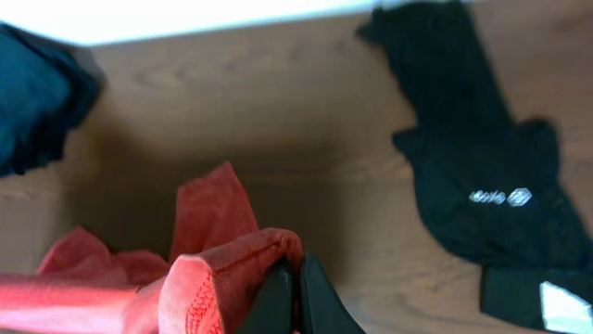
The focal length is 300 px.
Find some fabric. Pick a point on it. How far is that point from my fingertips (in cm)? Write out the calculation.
Where the fingertips would meet: pixel (293, 276), depth: about 9.5 cm
Fabric: pixel (498, 216), depth: about 44.6 cm
Forward = object depth - fingertip depth = 44.6 - 9.5 = 35.1 cm
Right of the fingertips: about 30.7 cm
Down from the fingertips: about 4.2 cm
Total distance = sqrt(forward^2 + right^2 + down^2) = sqrt(35.1^2 + 30.7^2 + 4.2^2) = 46.8 cm
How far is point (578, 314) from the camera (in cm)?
41.0
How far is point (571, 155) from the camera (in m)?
0.470
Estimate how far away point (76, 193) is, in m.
0.585
